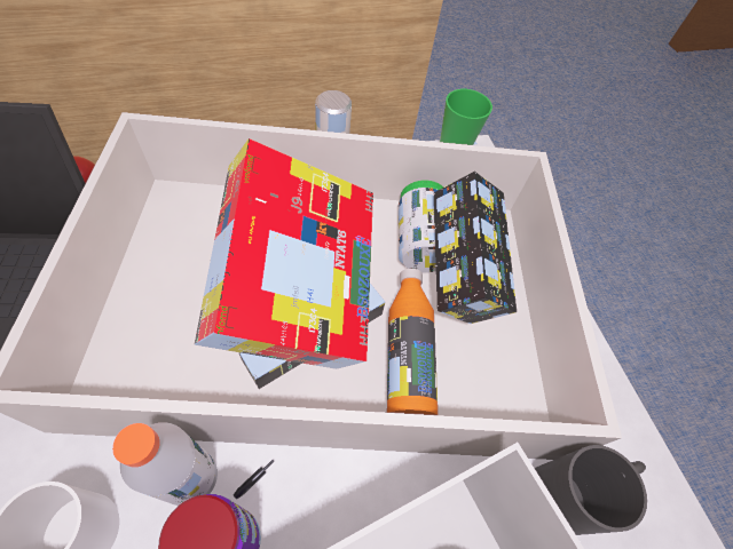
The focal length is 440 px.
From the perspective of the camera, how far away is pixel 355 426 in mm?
425

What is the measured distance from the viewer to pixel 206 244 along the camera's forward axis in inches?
25.47

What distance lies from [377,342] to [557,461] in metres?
0.247

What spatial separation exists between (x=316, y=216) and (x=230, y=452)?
0.932 ft

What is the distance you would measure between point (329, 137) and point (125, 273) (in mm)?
338

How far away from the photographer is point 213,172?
26.99 inches

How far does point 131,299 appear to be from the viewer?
59.0cm

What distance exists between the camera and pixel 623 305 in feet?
5.569

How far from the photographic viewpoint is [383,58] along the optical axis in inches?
40.61

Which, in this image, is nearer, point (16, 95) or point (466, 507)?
point (466, 507)

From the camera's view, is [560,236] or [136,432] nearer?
[136,432]

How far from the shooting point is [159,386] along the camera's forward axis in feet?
1.746

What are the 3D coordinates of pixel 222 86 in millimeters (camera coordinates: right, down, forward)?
(-321, -420, 989)

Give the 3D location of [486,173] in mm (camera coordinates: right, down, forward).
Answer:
(180, -153, 669)

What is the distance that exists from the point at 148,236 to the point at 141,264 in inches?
1.97

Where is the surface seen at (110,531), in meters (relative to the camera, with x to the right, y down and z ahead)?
(-0.252, 0.253, 0.437)

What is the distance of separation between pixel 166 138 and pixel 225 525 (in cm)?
51.6

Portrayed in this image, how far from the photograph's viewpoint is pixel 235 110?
1048mm

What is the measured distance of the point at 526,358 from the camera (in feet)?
1.951

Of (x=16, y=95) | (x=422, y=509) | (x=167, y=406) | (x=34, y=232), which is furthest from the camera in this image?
(x=16, y=95)

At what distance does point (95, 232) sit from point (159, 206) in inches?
5.53

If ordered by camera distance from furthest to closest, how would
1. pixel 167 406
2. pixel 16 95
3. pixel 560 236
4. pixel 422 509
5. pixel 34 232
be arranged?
pixel 16 95
pixel 34 232
pixel 560 236
pixel 422 509
pixel 167 406

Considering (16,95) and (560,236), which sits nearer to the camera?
(560,236)
